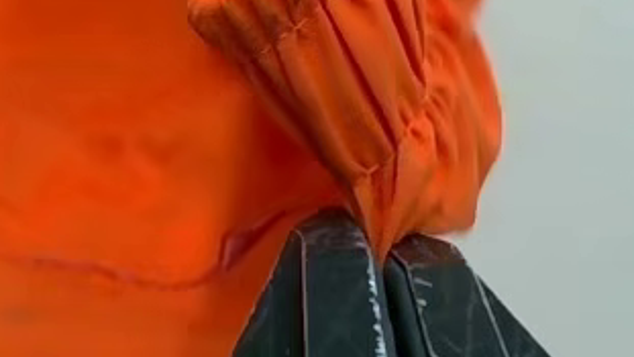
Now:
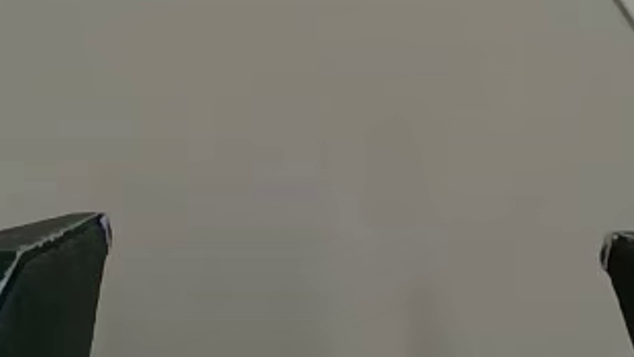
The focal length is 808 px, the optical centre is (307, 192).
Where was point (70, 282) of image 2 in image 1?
on the gripper
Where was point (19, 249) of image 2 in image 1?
on the gripper
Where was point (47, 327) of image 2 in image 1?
on the gripper
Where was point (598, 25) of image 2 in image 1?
out of view
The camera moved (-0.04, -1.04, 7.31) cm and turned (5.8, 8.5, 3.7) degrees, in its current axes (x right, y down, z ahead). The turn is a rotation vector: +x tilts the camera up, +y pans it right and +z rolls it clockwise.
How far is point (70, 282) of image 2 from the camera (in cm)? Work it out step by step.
In image 1: it moves with the camera, so can't triangulate
Depth ~ 8.7 cm
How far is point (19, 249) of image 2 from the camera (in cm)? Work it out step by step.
In image 1: it moves with the camera, so can't triangulate
Depth ~ 7.7 cm
